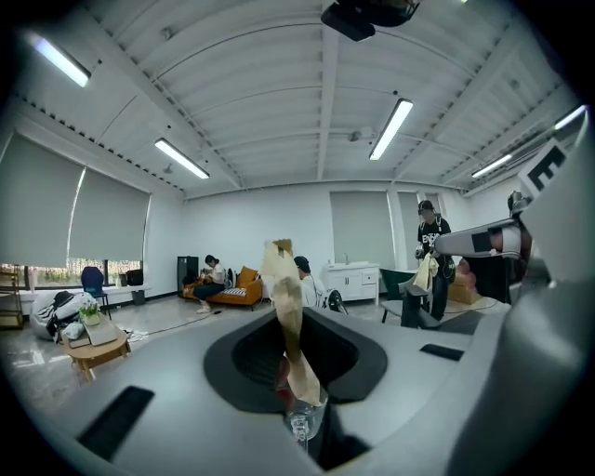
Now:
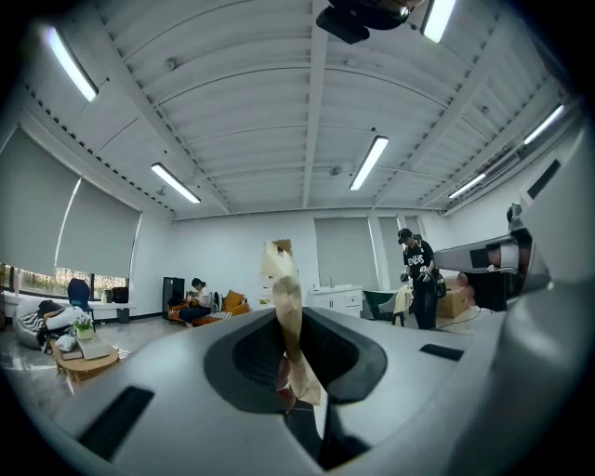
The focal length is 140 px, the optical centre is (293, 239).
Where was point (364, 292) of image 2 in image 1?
[381, 270]
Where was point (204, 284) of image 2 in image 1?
[217, 261]
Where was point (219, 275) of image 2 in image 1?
[233, 250]
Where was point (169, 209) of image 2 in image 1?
[179, 188]
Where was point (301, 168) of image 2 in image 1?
[316, 135]
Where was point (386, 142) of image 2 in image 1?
[410, 107]
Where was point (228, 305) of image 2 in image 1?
[242, 281]
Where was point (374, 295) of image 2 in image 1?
[390, 273]
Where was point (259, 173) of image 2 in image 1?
[270, 142]
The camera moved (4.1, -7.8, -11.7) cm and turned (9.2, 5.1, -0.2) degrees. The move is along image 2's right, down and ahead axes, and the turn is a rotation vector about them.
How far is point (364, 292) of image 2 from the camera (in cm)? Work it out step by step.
In image 1: (381, 270)
Lens distortion: too large to triangulate
Estimated depth ≈ 264.4 cm
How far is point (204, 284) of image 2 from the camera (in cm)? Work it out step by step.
In image 1: (217, 261)
Lens distortion: too large to triangulate
Estimated depth ≈ 234.9 cm
